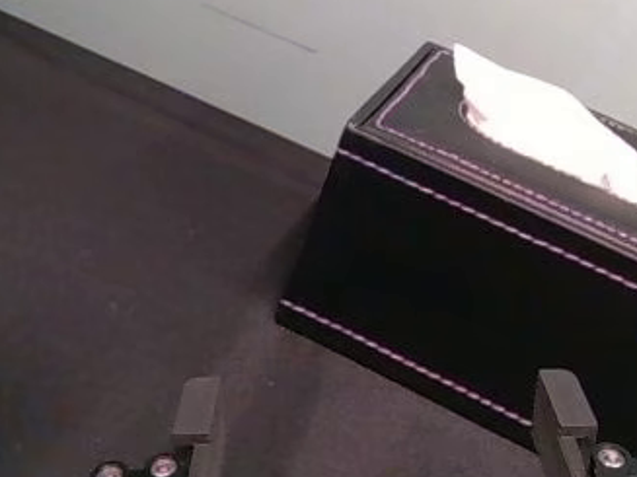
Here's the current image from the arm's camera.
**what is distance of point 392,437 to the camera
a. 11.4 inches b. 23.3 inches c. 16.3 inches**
a

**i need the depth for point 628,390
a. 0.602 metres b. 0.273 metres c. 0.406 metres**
b

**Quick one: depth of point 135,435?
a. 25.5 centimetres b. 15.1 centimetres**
a

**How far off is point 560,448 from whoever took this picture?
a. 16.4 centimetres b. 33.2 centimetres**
a

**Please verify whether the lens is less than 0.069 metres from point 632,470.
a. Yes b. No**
b

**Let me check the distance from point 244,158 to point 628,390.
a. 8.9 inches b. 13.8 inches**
a

